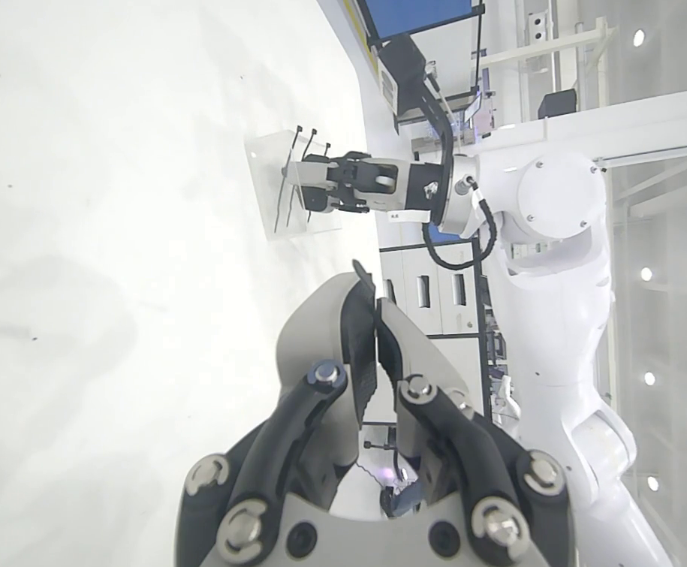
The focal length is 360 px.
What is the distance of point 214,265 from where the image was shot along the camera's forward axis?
26.4 centimetres

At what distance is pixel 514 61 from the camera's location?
3.730 meters

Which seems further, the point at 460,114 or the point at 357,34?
the point at 460,114

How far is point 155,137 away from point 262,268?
0.428 feet

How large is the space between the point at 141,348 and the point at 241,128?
210 mm

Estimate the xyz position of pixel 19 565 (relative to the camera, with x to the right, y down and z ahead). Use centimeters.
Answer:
(-12.9, 11.1, 13.4)

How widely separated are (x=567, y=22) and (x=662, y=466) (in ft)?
16.754

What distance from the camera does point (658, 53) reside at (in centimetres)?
302.6

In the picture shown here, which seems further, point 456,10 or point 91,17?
point 456,10

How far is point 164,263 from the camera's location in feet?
0.729

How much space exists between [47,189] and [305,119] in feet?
1.125

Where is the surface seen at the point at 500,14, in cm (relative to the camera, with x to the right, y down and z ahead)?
(172.0, -294.2, 366.1)

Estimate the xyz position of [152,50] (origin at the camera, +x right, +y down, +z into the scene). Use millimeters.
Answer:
(-121, -147, 232)

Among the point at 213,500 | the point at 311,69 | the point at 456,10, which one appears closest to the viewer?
the point at 213,500

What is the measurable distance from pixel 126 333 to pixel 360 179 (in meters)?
0.211

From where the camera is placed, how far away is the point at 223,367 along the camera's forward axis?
259mm

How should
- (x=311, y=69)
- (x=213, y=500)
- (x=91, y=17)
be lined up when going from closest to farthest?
1. (x=213, y=500)
2. (x=91, y=17)
3. (x=311, y=69)

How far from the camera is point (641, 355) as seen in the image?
362.2 cm

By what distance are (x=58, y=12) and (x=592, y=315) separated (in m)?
0.414

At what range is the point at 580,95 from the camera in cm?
371.0

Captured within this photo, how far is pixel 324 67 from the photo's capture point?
519mm

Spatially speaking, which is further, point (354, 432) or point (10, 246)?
point (10, 246)

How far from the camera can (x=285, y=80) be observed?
40.2 cm
